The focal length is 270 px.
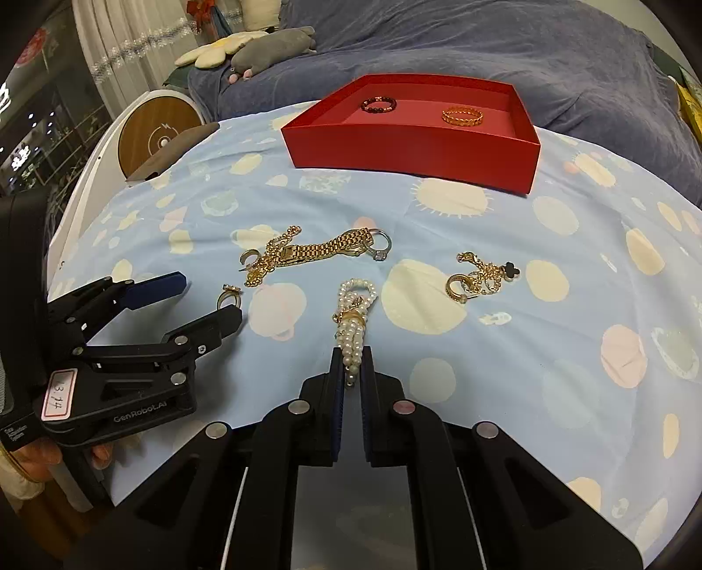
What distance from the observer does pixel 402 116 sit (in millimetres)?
315

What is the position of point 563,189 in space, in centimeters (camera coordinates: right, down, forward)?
(20.5, -9.2, 18.9)

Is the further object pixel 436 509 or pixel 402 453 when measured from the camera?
pixel 402 453

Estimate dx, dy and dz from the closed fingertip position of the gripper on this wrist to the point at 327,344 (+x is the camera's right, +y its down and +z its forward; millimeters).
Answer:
(-14, -3, 18)

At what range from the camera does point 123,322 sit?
18.6 cm

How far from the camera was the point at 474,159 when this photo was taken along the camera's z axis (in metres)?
0.185

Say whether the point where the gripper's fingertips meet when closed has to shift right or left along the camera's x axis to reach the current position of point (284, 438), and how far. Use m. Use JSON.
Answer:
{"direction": "left", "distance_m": 0.019}

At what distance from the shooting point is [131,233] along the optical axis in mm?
280

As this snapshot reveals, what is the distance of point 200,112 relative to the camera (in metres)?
0.922

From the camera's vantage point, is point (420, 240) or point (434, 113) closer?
point (420, 240)

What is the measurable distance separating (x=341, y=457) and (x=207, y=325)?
3.84 inches

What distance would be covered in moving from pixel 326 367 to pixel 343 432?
37mm

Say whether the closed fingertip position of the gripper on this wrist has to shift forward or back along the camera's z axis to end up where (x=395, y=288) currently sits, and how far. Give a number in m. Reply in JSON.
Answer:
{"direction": "forward", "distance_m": 0.032}

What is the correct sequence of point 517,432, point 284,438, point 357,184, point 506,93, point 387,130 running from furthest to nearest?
point 506,93
point 357,184
point 387,130
point 517,432
point 284,438

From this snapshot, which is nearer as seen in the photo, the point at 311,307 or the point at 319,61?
the point at 311,307

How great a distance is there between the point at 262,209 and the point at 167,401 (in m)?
0.185

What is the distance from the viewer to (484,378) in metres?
0.120

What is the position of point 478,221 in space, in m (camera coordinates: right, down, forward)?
(0.094, -0.047, 0.182)

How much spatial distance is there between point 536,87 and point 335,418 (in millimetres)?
881

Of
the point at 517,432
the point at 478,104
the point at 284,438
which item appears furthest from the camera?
the point at 478,104

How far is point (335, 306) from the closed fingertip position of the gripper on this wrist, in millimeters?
41

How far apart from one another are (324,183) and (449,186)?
0.114m

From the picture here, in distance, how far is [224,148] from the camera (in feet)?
1.198

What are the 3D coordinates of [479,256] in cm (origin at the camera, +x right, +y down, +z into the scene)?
(8.5, -1.9, 16.4)

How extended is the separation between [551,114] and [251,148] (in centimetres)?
77.0

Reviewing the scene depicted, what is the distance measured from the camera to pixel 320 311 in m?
0.161

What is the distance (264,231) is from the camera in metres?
0.214
